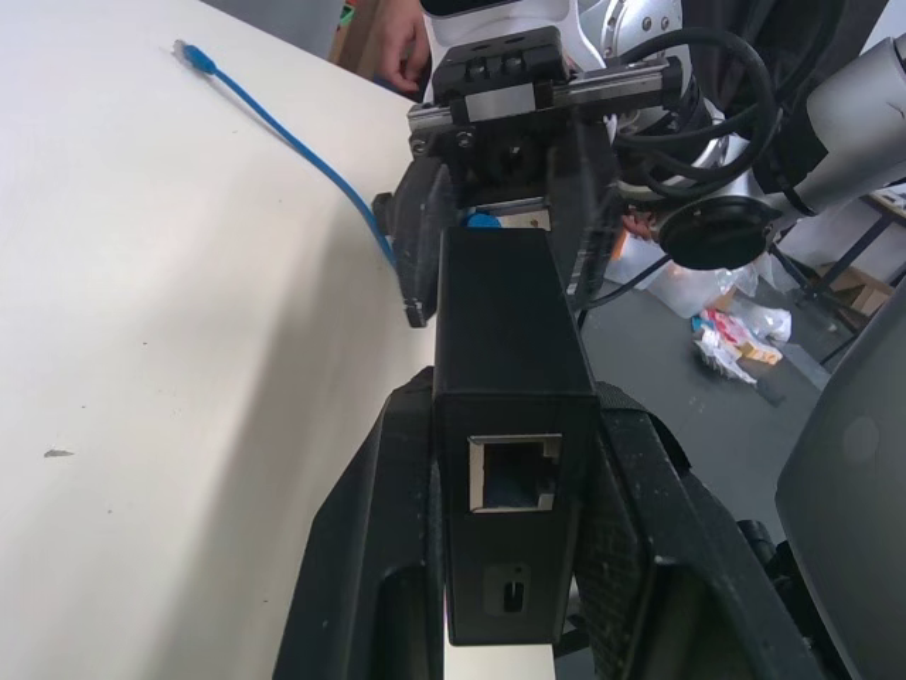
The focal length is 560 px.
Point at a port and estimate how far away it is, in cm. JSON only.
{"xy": [514, 468], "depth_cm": 7.3}
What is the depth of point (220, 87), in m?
0.37
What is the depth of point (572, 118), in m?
0.16
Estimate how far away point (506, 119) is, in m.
0.17
